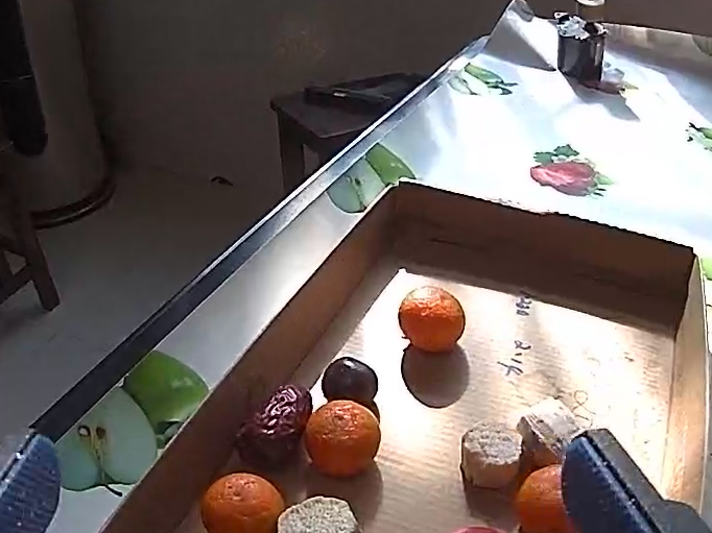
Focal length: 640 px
### If you stood in front of the camera looking at it, would the shallow cardboard tray at pixel (585, 314) be on your left?
Yes

### Which way does the shallow cardboard tray at pixel (585, 314) travel if it's shoved inward, toward the photo's middle, left or right?
Left

